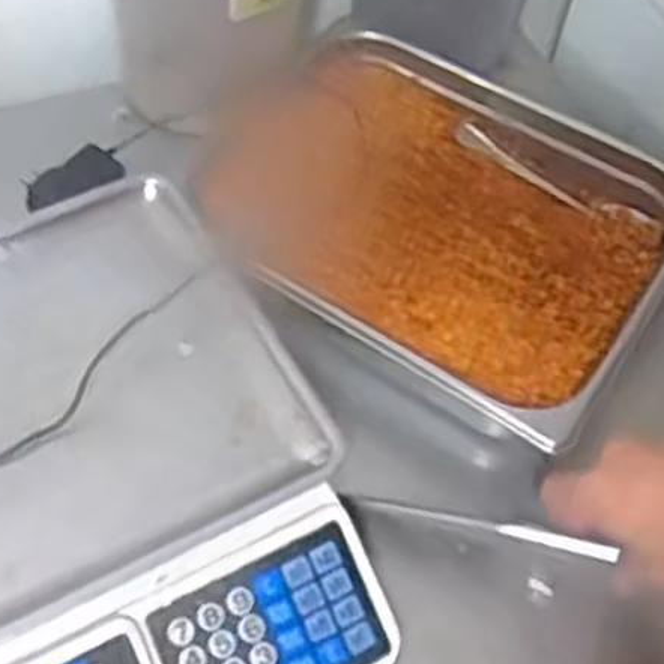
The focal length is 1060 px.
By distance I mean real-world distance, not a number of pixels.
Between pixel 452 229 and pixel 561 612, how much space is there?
0.267 metres

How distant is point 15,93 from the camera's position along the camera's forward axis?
2.740 feet

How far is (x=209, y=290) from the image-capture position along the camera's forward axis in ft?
2.077

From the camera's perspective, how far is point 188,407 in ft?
1.972

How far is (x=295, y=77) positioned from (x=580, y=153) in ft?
0.729

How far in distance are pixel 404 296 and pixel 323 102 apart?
17.4 cm

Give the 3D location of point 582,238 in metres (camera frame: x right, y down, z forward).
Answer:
(0.181, -0.070, 0.798)

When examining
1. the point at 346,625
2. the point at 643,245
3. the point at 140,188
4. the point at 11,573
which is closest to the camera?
the point at 11,573

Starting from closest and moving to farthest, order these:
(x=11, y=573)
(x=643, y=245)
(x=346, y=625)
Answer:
(x=11, y=573), (x=346, y=625), (x=643, y=245)

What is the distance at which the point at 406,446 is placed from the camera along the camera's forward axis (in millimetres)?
742

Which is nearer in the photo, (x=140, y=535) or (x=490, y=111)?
(x=140, y=535)

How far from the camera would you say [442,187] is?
0.786m

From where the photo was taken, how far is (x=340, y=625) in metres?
0.599

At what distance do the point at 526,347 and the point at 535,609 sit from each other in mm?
171

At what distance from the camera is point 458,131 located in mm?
827

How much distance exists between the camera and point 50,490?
568mm

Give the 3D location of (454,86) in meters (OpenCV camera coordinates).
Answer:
(0.096, -0.195, 0.840)

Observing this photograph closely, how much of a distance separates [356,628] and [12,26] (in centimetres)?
52.3

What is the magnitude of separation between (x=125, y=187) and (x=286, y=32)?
0.212 metres

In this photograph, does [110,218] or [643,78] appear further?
[643,78]

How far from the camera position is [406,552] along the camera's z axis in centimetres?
66.6

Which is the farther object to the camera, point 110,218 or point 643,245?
point 643,245

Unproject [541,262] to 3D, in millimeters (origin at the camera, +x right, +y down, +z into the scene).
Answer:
(148, -52, 778)
